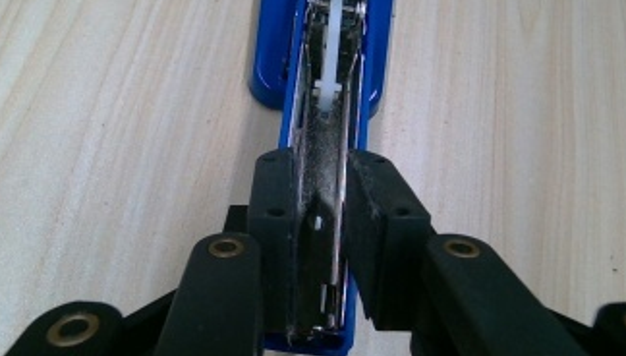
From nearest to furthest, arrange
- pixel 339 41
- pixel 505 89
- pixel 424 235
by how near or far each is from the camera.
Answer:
1. pixel 424 235
2. pixel 339 41
3. pixel 505 89

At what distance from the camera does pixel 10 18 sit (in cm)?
15.0

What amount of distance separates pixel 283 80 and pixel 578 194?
0.408 ft

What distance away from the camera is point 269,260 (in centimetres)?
7.9

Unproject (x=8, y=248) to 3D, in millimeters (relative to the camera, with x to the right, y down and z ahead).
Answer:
(-94, 22, 124)

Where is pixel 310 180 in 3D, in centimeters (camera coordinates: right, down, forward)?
(-0.1, 0.1, 10.4)

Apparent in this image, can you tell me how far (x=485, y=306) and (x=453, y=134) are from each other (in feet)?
0.382

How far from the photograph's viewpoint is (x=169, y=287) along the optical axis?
0.129m

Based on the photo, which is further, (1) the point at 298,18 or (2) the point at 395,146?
(2) the point at 395,146

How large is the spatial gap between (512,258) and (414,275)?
0.297 feet

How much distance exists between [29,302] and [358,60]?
0.406 ft

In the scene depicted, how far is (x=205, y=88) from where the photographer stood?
0.509ft

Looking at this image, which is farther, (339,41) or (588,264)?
(588,264)

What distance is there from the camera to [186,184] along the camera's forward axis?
0.463 ft

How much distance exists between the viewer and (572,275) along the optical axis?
0.157 metres

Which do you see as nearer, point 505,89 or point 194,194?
point 194,194

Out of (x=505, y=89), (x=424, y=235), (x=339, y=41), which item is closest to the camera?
(x=424, y=235)

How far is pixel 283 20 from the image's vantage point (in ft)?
0.525

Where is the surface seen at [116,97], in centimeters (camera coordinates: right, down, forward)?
(-7.0, -2.9, 14.7)

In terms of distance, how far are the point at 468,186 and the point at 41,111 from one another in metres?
0.156

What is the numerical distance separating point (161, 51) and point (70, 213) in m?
0.068

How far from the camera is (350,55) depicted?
13.3cm

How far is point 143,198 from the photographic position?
0.137 metres
